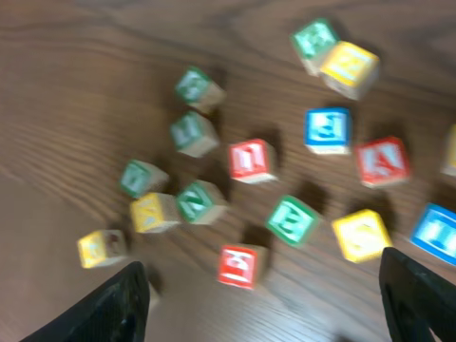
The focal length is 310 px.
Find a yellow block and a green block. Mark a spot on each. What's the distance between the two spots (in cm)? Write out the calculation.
Yellow block: pixel (359, 228), depth ≈ 21.9 cm
Green block: pixel (292, 222), depth ≈ 23.8 cm
Offset in the image plane ≈ 4.6 cm
Depth offset = 23.8 - 21.9 = 1.9 cm
Total distance = √(offset in the image plane² + depth offset²) = √(4.6² + 1.9²) = 5.0 cm
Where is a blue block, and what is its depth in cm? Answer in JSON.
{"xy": [446, 236], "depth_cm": 19.8}
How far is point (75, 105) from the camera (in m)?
0.40
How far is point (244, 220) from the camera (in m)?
0.28
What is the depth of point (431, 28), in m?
0.25
